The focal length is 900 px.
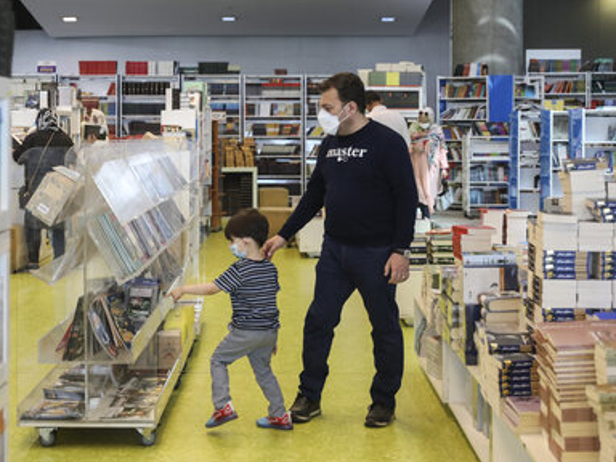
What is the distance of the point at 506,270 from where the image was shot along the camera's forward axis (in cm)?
422

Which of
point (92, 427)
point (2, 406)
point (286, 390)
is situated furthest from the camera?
point (286, 390)

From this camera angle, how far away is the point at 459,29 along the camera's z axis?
606 inches

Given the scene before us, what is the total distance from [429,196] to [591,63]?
8.76m

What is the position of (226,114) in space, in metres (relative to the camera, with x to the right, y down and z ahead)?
(-1.51, -2.17, 16.76)

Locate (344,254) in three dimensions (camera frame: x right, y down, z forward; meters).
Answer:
(0.17, 0.11, 4.31)

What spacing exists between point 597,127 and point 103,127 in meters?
6.94

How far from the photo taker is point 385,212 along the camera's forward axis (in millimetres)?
4263

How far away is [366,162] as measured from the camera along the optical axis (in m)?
4.25

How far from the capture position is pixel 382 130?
4279mm

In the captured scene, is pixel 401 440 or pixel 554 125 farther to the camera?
pixel 554 125

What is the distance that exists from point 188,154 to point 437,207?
937cm

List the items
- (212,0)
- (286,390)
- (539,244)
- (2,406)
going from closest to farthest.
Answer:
(2,406) < (539,244) < (286,390) < (212,0)

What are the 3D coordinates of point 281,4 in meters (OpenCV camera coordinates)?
(-0.49, -4.12, 16.45)

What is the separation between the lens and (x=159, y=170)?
538cm

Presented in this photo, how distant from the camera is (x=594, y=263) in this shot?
11.3 ft

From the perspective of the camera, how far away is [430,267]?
565 cm

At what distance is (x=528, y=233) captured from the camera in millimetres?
3639

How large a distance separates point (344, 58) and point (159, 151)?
15.1 meters

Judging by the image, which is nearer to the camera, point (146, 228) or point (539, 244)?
point (539, 244)

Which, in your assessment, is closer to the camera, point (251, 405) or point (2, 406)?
point (2, 406)

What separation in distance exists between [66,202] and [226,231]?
750mm

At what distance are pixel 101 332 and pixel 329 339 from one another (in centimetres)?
112
